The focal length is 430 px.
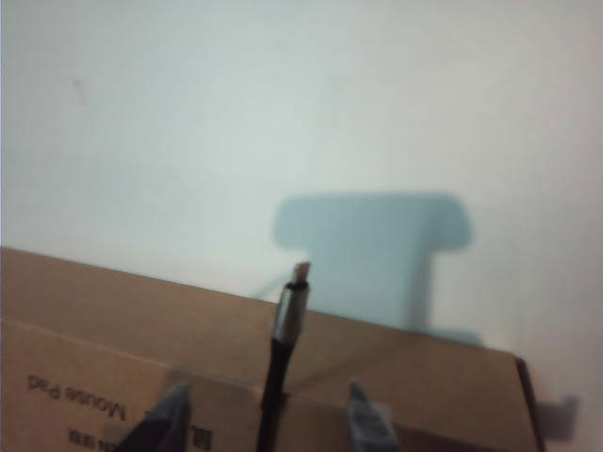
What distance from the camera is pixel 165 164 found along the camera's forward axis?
0.22 meters

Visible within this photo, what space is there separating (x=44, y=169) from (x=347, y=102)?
18.0 centimetres

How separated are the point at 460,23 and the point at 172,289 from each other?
0.18 metres

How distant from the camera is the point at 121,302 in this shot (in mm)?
198

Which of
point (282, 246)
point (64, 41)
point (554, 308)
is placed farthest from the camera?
point (64, 41)

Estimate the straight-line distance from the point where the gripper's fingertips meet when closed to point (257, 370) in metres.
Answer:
0.06

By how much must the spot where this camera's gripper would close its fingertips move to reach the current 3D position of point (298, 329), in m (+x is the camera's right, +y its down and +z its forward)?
(0.006, -0.007, 0.036)

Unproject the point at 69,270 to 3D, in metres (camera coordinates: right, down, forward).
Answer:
(-0.129, 0.023, 0.231)

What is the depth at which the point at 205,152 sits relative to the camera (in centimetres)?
21.1

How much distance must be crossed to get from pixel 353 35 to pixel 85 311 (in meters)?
0.17

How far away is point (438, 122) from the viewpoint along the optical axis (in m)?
0.17

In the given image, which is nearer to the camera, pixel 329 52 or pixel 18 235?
pixel 329 52

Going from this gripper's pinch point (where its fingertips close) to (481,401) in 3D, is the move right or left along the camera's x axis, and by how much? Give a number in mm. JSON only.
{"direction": "right", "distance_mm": 68}

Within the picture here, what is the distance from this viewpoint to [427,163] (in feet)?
0.59

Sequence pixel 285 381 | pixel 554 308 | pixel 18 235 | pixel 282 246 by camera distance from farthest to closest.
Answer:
pixel 18 235 > pixel 282 246 > pixel 554 308 > pixel 285 381

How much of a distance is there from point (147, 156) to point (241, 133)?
2.20 inches

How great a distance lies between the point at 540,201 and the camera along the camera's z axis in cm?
16.8

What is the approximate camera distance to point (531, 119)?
16.4 centimetres

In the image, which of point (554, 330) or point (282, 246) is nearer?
point (554, 330)

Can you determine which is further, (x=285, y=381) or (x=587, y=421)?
(x=587, y=421)

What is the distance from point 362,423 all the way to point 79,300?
16.2 centimetres

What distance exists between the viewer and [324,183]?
0.638 ft

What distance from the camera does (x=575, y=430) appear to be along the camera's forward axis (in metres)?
0.18

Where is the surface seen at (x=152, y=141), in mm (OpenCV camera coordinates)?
(-81, -44, 220)

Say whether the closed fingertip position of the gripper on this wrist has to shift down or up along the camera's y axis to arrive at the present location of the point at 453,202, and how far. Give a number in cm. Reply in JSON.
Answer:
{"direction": "up", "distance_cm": 4.8}

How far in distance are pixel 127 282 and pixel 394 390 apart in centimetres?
14.6

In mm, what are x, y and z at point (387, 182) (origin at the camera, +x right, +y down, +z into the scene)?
(34, -20, 185)
